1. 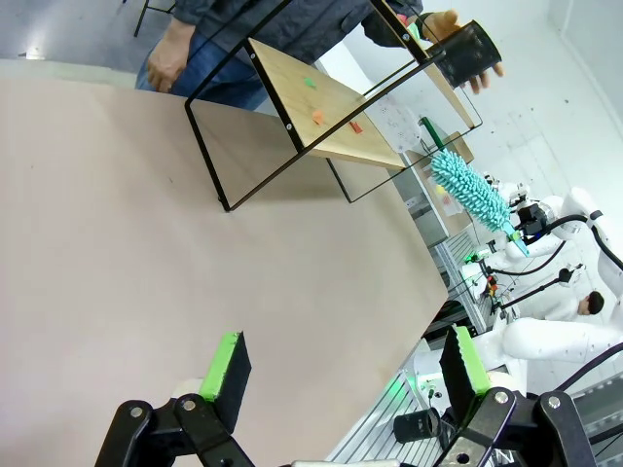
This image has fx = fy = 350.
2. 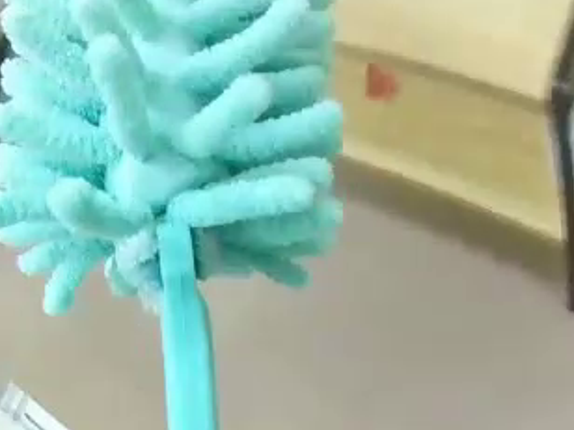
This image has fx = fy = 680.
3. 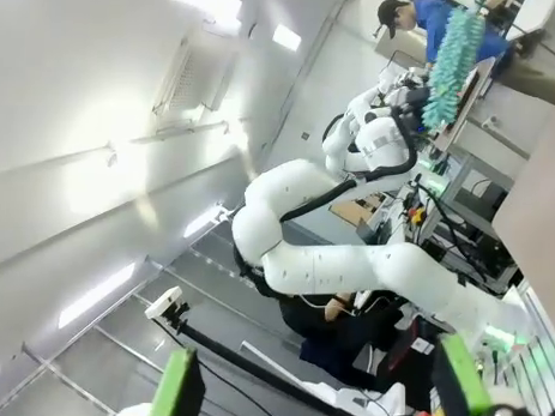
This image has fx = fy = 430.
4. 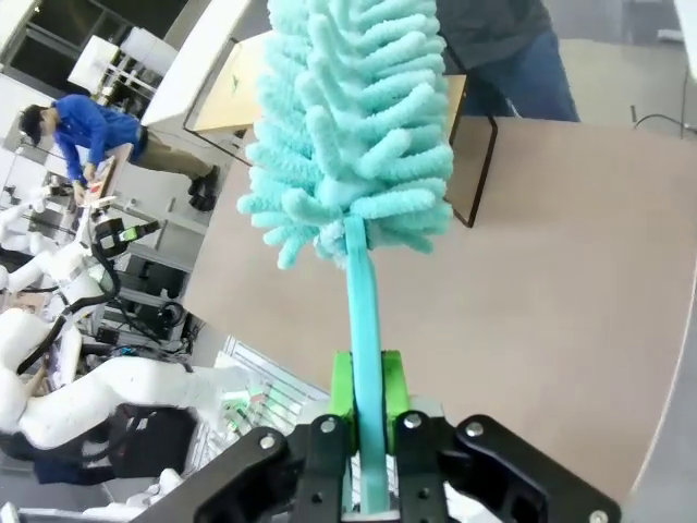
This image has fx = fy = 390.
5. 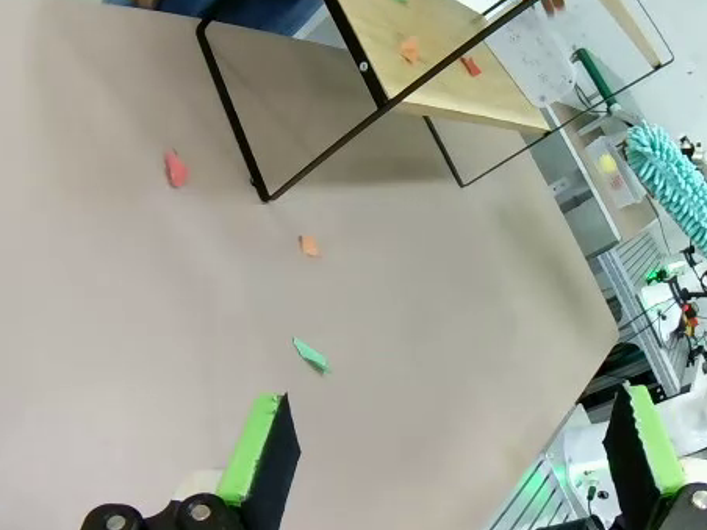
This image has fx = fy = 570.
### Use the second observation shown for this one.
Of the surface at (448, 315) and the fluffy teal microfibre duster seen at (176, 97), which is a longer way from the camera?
surface at (448, 315)

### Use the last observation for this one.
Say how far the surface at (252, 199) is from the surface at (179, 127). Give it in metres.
0.092

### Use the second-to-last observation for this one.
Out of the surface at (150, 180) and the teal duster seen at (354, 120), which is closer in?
teal duster seen at (354, 120)

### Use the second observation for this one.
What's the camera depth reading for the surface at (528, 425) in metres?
0.553

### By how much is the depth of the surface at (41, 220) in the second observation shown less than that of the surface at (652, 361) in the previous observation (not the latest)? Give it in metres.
0.281

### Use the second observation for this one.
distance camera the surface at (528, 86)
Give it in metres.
0.302

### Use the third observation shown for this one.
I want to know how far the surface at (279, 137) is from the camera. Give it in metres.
6.489

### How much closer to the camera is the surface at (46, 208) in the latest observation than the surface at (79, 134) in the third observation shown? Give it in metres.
1.876

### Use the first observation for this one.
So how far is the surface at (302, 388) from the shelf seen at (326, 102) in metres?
0.447

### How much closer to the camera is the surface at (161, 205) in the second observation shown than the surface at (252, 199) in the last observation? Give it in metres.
0.357

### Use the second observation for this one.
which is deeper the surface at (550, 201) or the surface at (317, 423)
surface at (317, 423)

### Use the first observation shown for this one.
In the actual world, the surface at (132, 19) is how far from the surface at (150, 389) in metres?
2.154

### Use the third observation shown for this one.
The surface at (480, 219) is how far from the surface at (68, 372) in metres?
2.864

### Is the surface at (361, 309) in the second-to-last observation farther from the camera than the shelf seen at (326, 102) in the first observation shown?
No.

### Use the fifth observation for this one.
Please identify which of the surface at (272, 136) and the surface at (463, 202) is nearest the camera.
surface at (272, 136)

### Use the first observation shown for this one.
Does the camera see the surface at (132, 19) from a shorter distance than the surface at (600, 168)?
Yes.

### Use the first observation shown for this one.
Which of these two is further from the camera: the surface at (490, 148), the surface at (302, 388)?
surface at (490, 148)

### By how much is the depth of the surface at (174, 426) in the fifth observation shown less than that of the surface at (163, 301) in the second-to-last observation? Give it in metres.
2.031

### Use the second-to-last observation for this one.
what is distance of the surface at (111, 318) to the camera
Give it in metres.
2.146

